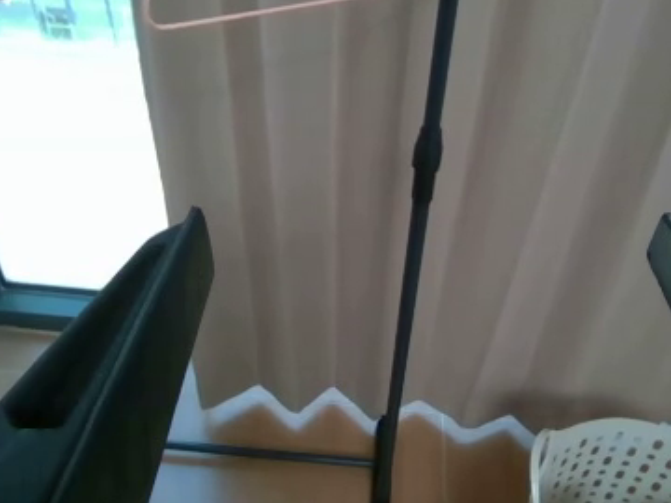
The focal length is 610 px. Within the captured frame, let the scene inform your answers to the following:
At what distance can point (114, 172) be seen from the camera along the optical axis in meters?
1.342

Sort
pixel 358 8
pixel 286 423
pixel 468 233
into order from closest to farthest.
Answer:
1. pixel 358 8
2. pixel 468 233
3. pixel 286 423

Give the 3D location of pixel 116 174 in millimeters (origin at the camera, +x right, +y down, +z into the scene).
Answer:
(-462, -164, 1345)

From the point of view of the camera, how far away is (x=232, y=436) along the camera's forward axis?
1.328m

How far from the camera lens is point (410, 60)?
837 mm

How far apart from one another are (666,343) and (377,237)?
0.608 meters

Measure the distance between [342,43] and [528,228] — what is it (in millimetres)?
418

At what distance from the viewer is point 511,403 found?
4.324ft

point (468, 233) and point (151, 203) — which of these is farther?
point (151, 203)

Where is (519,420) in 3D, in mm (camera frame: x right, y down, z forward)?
(416, 381, 1333)

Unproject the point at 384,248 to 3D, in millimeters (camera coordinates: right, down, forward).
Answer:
(89, -4, 1062)

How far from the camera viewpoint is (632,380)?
3.942 ft

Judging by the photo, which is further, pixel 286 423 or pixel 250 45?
pixel 286 423

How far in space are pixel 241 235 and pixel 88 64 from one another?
0.449m

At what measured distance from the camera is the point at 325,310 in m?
1.215

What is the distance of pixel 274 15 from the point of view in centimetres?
83.4

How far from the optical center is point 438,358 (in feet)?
4.190

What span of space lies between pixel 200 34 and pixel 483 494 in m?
1.019

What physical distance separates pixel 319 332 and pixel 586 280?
1.728 ft

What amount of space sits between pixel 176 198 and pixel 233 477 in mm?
592

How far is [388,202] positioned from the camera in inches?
39.16

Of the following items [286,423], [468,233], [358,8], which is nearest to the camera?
[358,8]

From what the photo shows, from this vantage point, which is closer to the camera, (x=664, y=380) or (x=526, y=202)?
(x=526, y=202)
